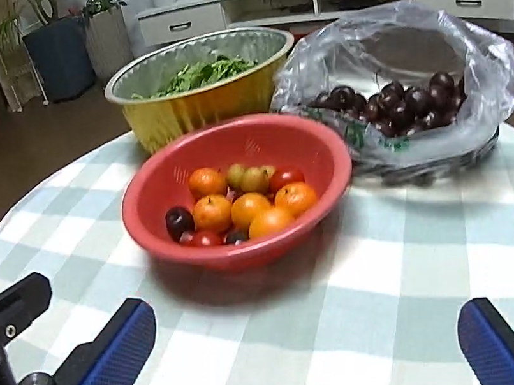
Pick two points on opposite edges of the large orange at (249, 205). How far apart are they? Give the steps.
Real size ≈ 3.4 cm
Edges: (232, 222), (262, 194)
Apparent size = √((262 − 232)² + (222 − 194)²) = 41 px
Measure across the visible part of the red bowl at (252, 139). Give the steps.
Real size ≈ 18.5 cm
Edges: (128, 232), (350, 158)
Apparent size = √((350 − 128)² + (232 − 158)²) = 234 px
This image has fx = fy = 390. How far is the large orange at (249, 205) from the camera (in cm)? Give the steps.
Distance = focal length × real size ÷ apparent size = 390 × 3.4 ÷ 41 = 32.3 cm
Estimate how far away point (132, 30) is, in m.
2.170
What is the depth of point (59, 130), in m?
1.879
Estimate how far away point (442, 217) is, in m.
0.327
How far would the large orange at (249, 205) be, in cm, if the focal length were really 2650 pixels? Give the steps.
Distance = focal length × real size ÷ apparent size = 2650 × 3.4 ÷ 41 = 219.8 cm
